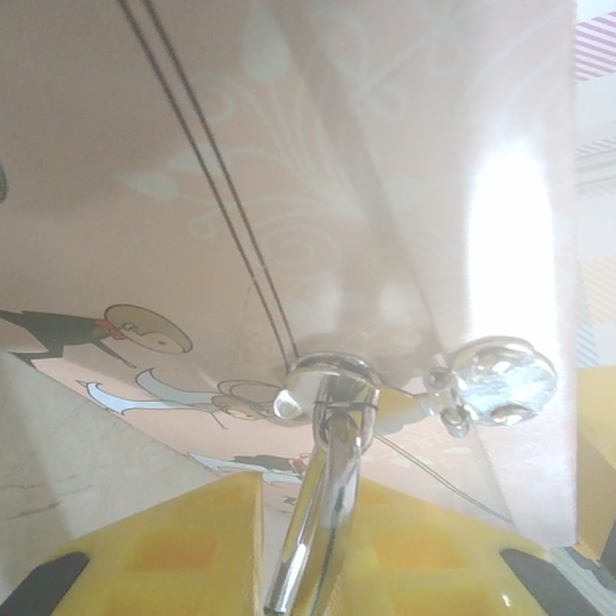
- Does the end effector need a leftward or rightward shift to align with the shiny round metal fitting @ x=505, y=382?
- For the shiny round metal fitting @ x=505, y=382, it's right.
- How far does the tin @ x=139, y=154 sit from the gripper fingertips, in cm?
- About 6.9 cm from the tin @ x=139, y=154.
